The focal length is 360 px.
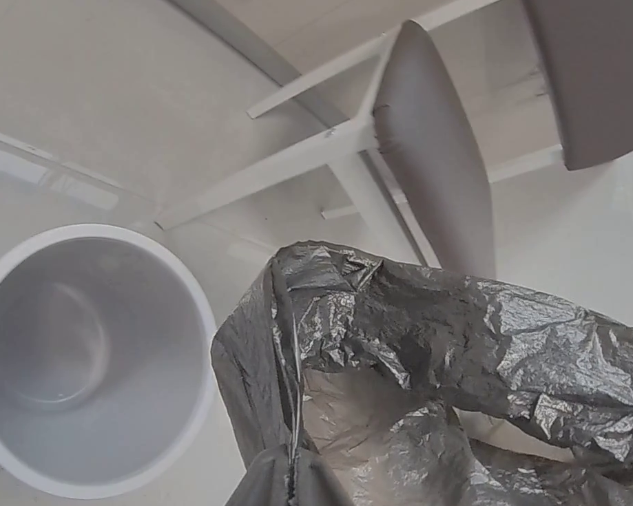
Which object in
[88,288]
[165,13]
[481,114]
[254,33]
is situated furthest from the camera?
[481,114]

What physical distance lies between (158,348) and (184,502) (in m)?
0.364

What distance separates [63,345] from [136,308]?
5.73 inches

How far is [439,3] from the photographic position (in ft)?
1.906

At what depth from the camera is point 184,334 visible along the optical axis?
35.7 cm

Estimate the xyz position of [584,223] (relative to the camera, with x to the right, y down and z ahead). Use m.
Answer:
(0.794, -0.094, 0.922)

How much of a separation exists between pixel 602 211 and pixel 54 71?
4.403 feet

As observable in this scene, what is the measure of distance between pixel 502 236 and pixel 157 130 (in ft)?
3.354

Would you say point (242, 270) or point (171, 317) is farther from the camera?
point (242, 270)

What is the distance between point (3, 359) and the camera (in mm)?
339

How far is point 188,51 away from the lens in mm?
667

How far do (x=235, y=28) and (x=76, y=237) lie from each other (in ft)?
2.191

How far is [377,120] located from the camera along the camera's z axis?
311 mm

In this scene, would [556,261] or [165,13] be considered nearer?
[165,13]

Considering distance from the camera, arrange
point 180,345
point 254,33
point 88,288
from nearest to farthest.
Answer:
point 180,345, point 88,288, point 254,33

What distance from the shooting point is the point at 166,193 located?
0.594 metres

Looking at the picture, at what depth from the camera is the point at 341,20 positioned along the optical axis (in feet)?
2.112

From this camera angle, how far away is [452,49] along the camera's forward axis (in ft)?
2.243

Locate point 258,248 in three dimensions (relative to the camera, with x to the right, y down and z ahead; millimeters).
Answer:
(-124, -10, 762)

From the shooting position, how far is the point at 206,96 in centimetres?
69.7

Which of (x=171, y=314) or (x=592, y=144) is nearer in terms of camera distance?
(x=171, y=314)

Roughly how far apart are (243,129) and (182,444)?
667 millimetres

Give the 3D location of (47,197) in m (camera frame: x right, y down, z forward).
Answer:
(-0.384, -0.084, 0.426)
